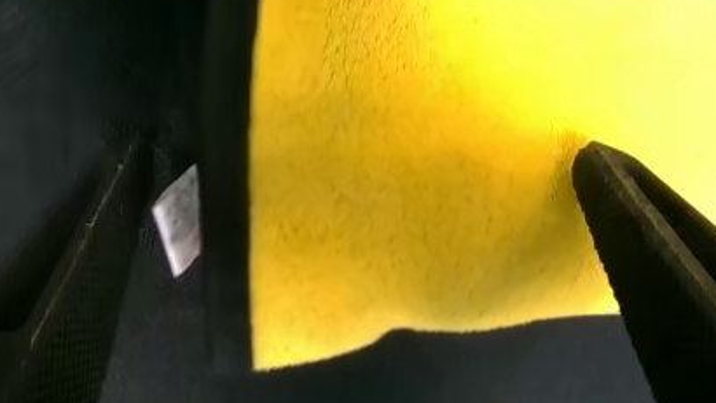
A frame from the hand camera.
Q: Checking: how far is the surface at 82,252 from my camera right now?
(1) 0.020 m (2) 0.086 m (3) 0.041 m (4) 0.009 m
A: (2)
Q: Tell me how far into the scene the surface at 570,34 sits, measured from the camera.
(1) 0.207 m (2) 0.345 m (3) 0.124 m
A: (3)
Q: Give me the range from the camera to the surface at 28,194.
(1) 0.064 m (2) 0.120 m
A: (2)
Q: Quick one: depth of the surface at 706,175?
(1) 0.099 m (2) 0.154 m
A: (2)
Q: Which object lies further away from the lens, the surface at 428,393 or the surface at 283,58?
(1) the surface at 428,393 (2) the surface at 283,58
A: (1)
